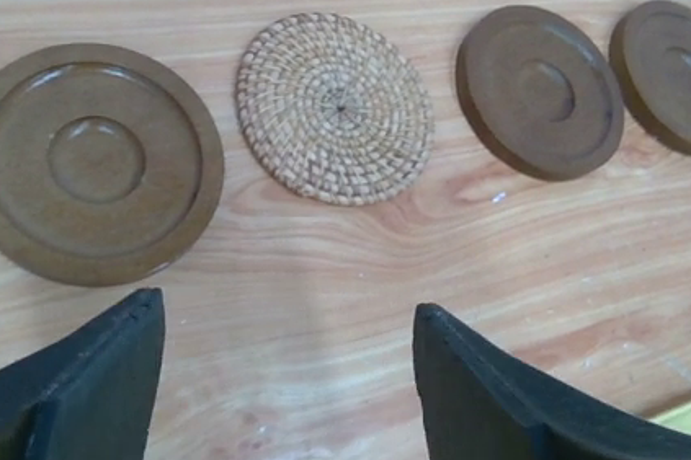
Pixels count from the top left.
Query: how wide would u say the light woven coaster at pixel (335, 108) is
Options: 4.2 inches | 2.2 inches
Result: 4.2 inches
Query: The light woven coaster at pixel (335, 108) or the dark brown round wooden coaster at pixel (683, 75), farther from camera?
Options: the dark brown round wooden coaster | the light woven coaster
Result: the dark brown round wooden coaster
